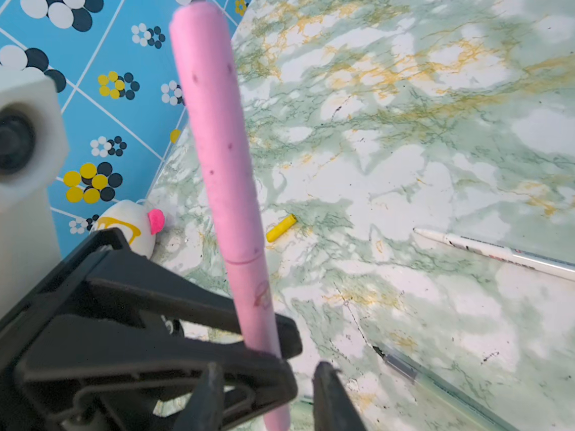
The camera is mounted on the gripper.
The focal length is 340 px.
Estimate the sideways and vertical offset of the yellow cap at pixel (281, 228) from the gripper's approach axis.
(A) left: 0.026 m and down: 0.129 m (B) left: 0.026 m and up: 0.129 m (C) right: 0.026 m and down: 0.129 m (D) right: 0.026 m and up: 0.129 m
C
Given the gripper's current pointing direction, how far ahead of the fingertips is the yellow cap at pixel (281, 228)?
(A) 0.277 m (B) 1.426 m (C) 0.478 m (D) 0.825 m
A
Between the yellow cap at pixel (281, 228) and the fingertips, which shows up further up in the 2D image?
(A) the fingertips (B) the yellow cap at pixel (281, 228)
B
